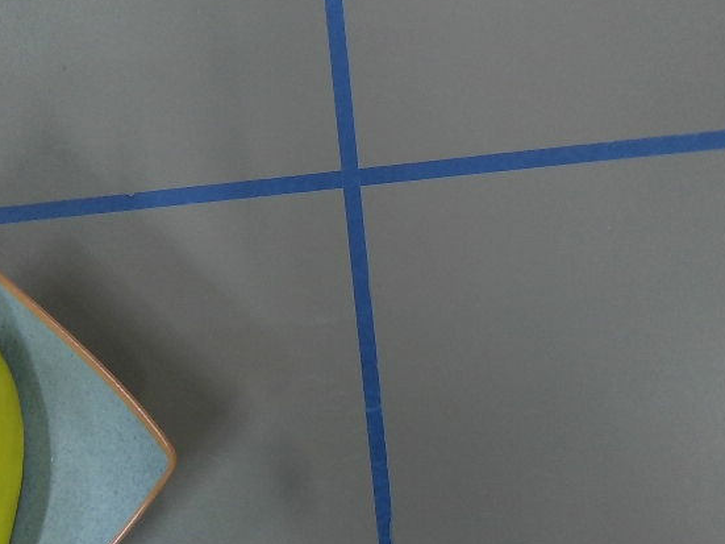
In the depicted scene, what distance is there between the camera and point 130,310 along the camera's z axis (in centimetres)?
37.9

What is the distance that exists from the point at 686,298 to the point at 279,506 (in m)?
0.272

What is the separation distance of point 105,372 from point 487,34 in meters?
0.274

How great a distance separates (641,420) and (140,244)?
316 mm

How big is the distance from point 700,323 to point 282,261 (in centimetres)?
24.4

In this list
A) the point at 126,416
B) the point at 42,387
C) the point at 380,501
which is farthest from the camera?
the point at 380,501

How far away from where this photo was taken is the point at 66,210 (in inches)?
14.90

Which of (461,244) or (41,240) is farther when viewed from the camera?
(41,240)

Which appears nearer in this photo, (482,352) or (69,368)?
(69,368)

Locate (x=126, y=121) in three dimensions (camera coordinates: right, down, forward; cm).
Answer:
(-14.1, -9.0, 36.9)

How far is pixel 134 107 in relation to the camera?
1.207ft

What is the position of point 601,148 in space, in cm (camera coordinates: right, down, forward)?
(13.4, -6.9, 34.0)

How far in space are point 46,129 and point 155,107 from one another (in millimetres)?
71

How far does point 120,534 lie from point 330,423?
12.8cm

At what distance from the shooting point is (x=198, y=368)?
0.378 meters

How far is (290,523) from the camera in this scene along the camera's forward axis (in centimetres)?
38.0

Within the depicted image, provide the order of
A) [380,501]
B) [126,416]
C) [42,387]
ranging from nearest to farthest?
[126,416] < [42,387] < [380,501]

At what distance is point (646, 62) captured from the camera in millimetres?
333

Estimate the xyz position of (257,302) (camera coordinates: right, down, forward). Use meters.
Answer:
(-0.064, 0.018, 0.370)

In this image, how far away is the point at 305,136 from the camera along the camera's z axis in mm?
358

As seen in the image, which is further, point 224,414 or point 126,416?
point 224,414

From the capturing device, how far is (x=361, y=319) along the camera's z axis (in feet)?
1.194

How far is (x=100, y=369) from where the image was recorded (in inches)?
12.48
